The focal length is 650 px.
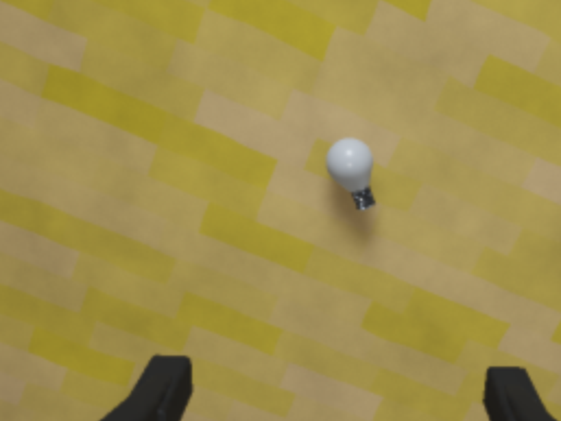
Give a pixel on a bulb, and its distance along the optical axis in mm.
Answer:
(352, 171), 350 mm

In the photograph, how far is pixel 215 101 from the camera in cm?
37.4

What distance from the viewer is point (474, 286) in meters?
0.388

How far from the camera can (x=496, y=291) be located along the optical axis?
0.388m

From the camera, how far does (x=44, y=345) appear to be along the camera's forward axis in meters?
0.426

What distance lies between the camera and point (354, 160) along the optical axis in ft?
1.145

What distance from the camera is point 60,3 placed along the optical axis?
0.368 meters
